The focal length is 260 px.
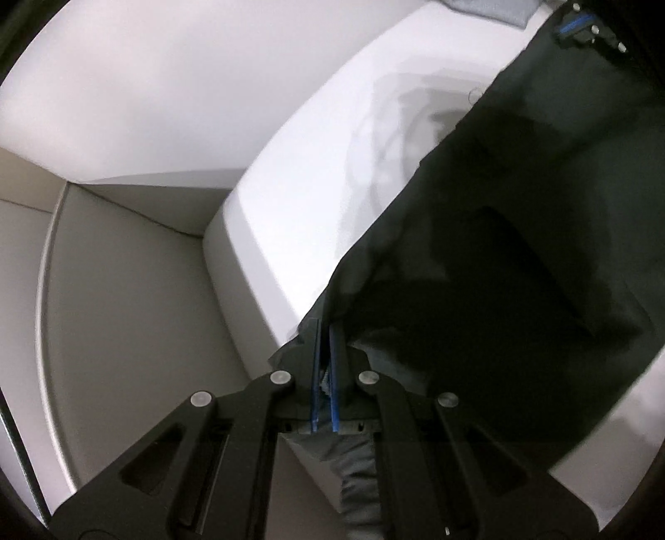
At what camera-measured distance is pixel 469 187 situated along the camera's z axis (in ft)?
0.401

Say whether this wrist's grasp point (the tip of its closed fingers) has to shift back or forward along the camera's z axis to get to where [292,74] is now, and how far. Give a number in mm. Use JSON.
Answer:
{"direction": "forward", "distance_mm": 127}

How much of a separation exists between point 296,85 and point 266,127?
2.94 inches

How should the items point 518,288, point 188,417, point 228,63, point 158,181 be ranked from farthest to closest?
point 158,181 > point 228,63 > point 518,288 > point 188,417

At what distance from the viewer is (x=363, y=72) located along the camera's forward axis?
270 millimetres

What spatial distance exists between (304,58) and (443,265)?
300mm

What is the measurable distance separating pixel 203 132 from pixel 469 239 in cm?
34.5

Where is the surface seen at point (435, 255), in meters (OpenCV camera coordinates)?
(0.057, -0.006, 0.132)

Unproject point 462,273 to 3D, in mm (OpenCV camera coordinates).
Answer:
(69, 4, 123)

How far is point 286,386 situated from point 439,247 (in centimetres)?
10.6

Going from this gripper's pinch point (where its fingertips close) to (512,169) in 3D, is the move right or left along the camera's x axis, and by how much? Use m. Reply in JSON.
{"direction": "right", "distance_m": 0.096}

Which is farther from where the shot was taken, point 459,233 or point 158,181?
point 158,181

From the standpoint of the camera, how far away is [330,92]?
28.5 centimetres

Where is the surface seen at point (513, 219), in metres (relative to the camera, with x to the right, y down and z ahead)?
(0.092, -0.023, 0.104)

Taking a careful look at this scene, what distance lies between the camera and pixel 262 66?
9.39 inches

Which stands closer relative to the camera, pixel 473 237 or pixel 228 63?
pixel 473 237

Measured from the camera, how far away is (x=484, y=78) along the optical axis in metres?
0.199

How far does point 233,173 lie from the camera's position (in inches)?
13.82

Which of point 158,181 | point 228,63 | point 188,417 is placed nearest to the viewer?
point 188,417

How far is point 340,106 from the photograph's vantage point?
0.287 m

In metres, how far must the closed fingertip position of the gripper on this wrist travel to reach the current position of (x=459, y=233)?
0.088

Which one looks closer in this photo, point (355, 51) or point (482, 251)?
point (482, 251)

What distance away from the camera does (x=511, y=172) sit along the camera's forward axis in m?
0.105

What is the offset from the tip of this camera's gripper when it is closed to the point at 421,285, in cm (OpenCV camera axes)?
(4.9, -2.4, 0.2)

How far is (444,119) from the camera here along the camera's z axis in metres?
0.221

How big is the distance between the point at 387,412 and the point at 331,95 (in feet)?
1.152

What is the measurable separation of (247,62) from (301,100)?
3.69 inches
